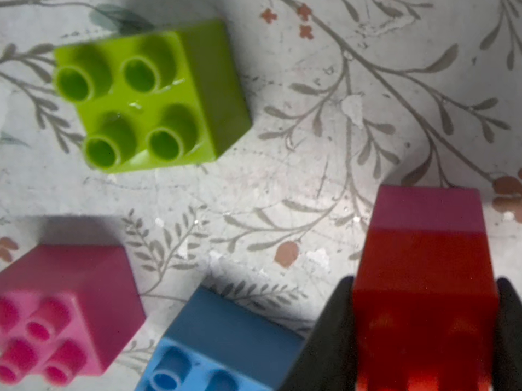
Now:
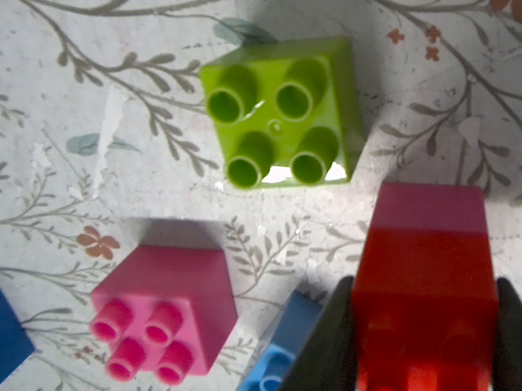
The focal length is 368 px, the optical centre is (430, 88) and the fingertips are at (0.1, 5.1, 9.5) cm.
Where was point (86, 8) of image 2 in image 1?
out of view
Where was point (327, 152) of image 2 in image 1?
[185, 129]
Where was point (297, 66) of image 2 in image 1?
[147, 43]
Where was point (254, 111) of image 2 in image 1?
[110, 91]
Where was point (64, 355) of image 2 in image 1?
out of view
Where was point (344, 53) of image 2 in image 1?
[214, 33]
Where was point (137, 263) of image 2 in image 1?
[28, 261]
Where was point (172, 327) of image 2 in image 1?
[55, 324]
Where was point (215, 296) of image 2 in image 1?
[115, 294]
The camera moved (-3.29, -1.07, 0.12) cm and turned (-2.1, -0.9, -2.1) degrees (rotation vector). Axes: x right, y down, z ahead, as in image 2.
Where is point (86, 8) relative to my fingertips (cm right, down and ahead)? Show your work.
Match in image 1: out of view, so can't triangulate
Depth ≈ 10.3 cm
Right of the camera = (x − centre x) × depth ÷ focal length = (86 − 430) × 10.3 ÷ 368 = -9.6 cm
Down from the camera = (y − centre y) × depth ÷ focal length = (8 − 88) × 10.3 ÷ 368 = -2.2 cm
From the fingertips = (right, down, depth) − fingertips = (-9.6, -2.2, 10.3) − (0.1, 5.1, 9.5) = (-9.7, -7.3, 0.8) cm
Between the fingers? no
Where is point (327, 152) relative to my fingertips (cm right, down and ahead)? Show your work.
Match in image 1: (185, 129)
Lens distortion: small
With the camera's turn undone = (185, 129) rotated by (2.1, 0.9, 2.1) degrees = (193, 106)
Parallax in x = 193 − 327 = -134 px
Pixels from centre = 193 − 430 = -237 px
Depth = (focal length × move right − pixels from centre × move ahead) ÷ parallax = (368 × (-3.29) − (-237) × 0.12) ÷ (-134) = (-1210.72 − (-28.44)) ÷ (-134) = -1182.28 ÷ (-134) = 8.8 cm
Right of the camera = (x − centre x) × depth ÷ focal length = (327 − 430) × 8.8 ÷ 368 = -2.5 cm
Down from the camera = (y − centre y) × depth ÷ focal length = (152 − 88) × 8.8 ÷ 368 = 1.5 cm
From the fingertips = (right, down, depth) − fingertips = (-2.5, 1.5, 8.8) − (0.1, 5.1, 9.5) = (-2.6, -3.6, -0.7) cm
Between the fingers? no
